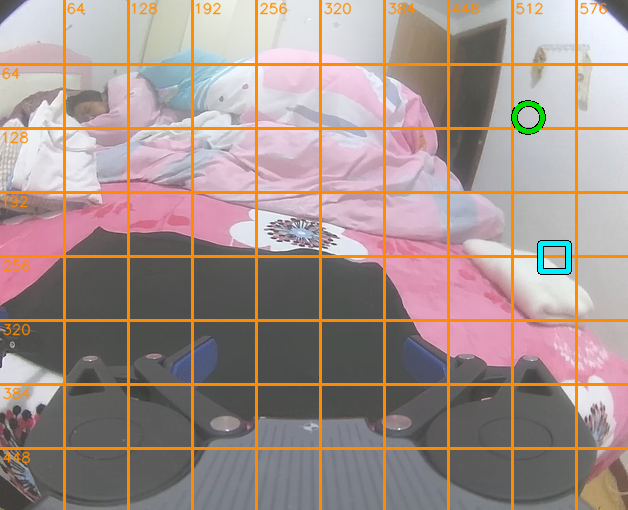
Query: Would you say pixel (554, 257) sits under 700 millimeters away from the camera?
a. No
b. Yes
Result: a.
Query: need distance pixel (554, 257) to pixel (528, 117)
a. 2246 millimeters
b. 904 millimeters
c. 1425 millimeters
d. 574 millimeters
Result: b.
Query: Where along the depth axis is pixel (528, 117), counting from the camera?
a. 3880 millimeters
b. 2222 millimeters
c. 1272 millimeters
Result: c.
